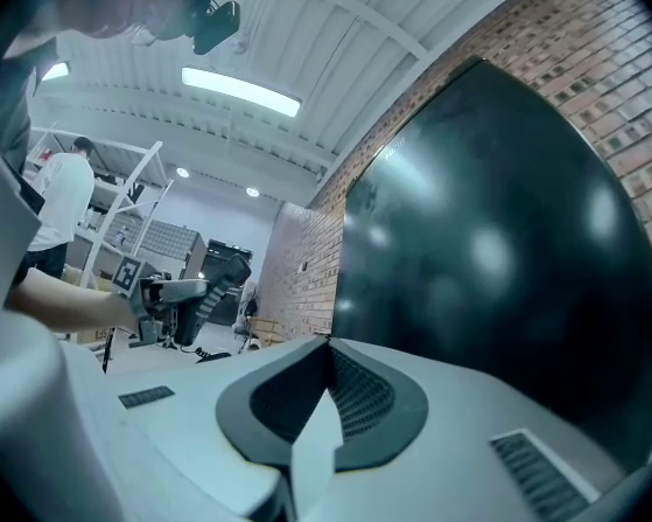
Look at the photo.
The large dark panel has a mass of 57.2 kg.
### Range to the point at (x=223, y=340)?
Roughly 3.57 m from the viewpoint.

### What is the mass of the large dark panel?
57.2 kg

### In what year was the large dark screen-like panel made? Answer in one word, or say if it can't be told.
Unknown

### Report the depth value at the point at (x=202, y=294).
0.24 m from the camera.

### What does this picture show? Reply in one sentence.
A wide-angle view from a gripper shows a large dark, glossy panel beside a brick wall, with a person's arm holding a device and someone in a white top in the background.

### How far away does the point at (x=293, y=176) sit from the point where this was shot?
It's about 2.24 m away.

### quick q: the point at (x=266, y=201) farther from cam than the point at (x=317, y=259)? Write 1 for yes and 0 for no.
1

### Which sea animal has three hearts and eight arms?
An octopus

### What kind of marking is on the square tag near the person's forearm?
A black-and-white square code pattern

